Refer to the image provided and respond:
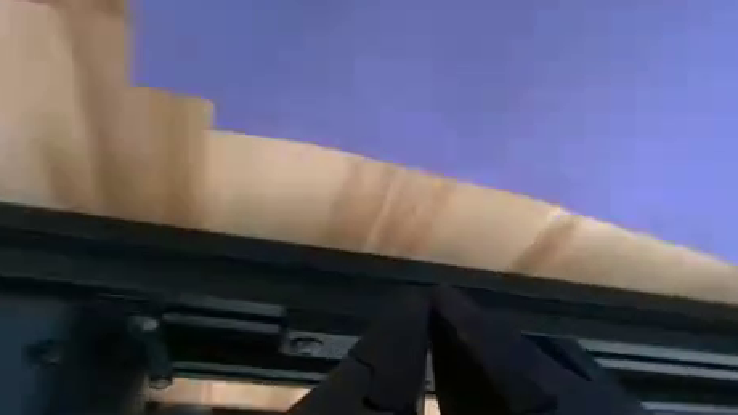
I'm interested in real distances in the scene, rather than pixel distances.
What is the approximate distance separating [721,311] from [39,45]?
21.1 cm

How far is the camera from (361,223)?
14.2 cm

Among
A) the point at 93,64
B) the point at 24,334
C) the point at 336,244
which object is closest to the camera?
the point at 93,64

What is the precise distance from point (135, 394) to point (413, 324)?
97 millimetres

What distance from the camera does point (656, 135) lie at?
113mm

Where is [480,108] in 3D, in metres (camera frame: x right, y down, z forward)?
(0.023, -0.021, 0.108)

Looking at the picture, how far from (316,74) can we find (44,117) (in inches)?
2.35

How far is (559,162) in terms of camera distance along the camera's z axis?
121 mm

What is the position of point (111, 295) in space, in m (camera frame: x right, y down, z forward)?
(-0.066, 0.023, 0.134)

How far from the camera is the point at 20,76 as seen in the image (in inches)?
4.00

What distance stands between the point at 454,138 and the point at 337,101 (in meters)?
0.03

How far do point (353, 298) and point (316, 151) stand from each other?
0.153ft

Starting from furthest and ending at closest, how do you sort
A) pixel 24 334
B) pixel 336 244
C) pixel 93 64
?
pixel 336 244
pixel 24 334
pixel 93 64

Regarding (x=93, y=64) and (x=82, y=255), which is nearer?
(x=93, y=64)

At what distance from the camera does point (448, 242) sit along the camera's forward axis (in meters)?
0.15

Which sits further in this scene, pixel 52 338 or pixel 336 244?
pixel 336 244

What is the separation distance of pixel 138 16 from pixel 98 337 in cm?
8.4

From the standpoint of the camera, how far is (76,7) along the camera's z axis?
0.291 ft

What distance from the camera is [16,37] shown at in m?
0.09

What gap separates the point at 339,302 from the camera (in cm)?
14.4

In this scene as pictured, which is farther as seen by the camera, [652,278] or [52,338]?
[652,278]

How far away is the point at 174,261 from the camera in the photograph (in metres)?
0.14

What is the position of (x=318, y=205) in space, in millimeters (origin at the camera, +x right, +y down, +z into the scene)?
(-13, 0, 136)
